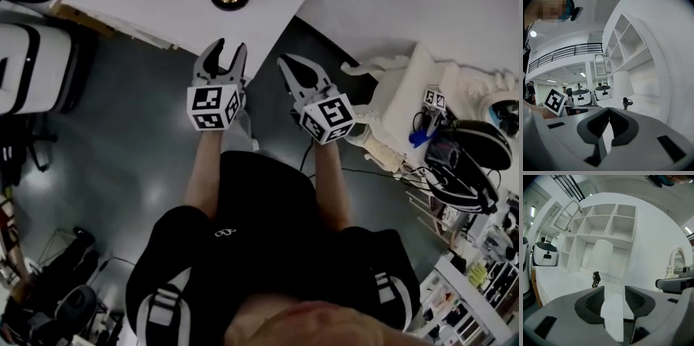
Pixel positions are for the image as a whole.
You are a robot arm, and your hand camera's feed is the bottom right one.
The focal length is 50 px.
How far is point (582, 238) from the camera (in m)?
0.60
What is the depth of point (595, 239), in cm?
59.3
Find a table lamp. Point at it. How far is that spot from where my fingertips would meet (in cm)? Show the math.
Where the fingertips would meet: pixel (618, 283), depth ~ 11.0 cm
Table lamp: pixel (601, 255), depth ~ 24.8 cm
Ahead = object depth - fingertip depth = 24.8 - 11.0 = 13.8 cm
Right of the fingertips ~ -7.7 cm
Down from the fingertips ~ -8.1 cm
Total distance = sqrt(ahead**2 + right**2 + down**2) = sqrt(13.8**2 + (-7.7)**2 + (-8.1)**2) = 17.8 cm
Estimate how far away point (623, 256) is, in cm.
68.5
